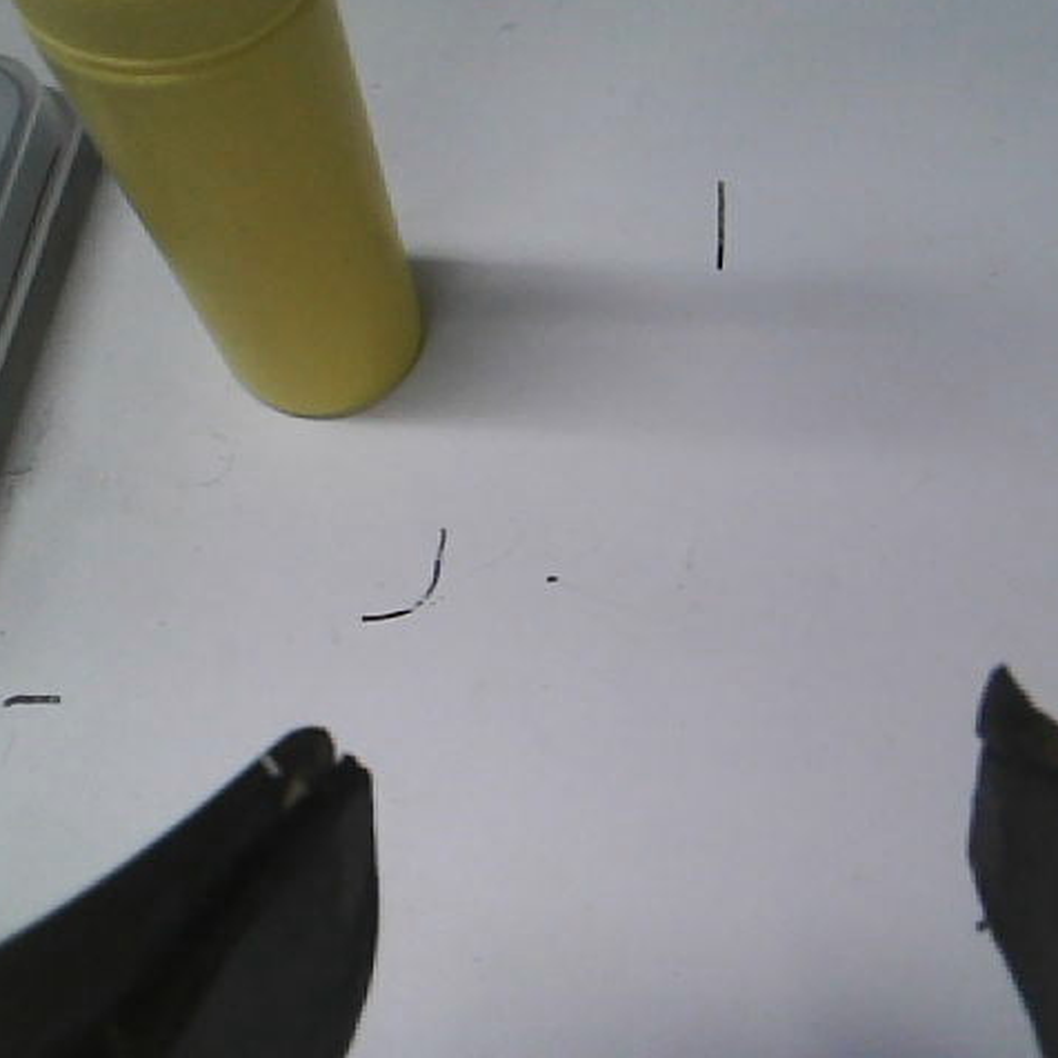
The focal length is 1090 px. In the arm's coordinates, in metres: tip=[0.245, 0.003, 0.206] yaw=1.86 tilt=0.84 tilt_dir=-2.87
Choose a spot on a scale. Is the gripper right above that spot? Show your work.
Scale: at (16, 156)
Spot straight below the gripper: (658, 960)
Offset right in the picture ≈ -0.196 m
Offset up in the picture ≈ 0.228 m
Picture right, in the arm's axes = (cos(yaw), sin(yaw)) = (cos(1.86), sin(1.86)) = (-0.285, 0.958)
Picture up, in the arm's axes = (-sin(yaw), cos(yaw)) = (-0.958, -0.285)
Move = offset right × picture right + offset up × picture up = -0.196 × (-0.285, 0.958) + 0.228 × (-0.958, -0.285) = (-0.163, -0.253) m
Target = tip + move = (0.245, 0.003) + (-0.163, -0.253) = (0.082, -0.250) m
Distance to move = √((-0.163)² + (-0.253)²) = 0.301 m
Lined up (within 0.02 m)? 0.301 ≥ 0.02, so no
